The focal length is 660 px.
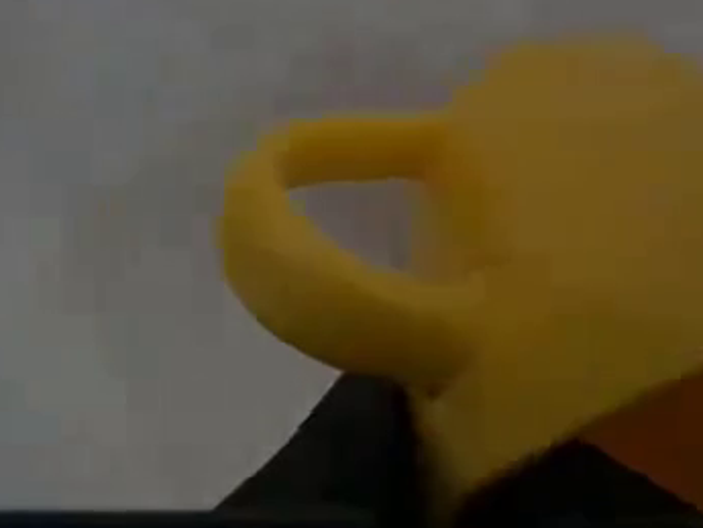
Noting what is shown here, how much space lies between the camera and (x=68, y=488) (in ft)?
0.61

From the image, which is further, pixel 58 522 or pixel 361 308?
pixel 361 308

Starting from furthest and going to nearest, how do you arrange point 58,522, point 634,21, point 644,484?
1. point 634,21
2. point 644,484
3. point 58,522

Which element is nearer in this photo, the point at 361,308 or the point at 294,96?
the point at 361,308

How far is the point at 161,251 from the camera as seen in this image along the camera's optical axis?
16.7 cm

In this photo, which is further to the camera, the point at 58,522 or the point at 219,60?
the point at 219,60

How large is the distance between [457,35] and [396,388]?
3.90 inches

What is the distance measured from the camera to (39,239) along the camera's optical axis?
0.17 meters

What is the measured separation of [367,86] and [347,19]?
16 mm

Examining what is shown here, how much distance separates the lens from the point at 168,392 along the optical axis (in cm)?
17.7

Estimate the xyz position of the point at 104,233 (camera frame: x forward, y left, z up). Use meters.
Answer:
(0.166, 0.062, 0.008)

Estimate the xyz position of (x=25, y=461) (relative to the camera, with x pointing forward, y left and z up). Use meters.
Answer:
(0.184, 0.091, -0.055)

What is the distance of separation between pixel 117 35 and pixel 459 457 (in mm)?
130

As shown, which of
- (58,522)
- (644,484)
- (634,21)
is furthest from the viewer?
(634,21)

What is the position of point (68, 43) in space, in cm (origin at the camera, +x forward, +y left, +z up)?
(15.6, 6.7, 5.2)

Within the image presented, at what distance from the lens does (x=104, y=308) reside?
0.562 feet

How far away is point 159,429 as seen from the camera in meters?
0.18

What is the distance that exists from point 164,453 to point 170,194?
7.2cm

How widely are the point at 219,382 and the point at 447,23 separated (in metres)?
0.11

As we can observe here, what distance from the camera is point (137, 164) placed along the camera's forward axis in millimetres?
162

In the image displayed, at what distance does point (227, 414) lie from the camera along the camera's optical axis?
17.9 centimetres

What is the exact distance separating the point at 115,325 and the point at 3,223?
37 mm

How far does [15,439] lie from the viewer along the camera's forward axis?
0.18m
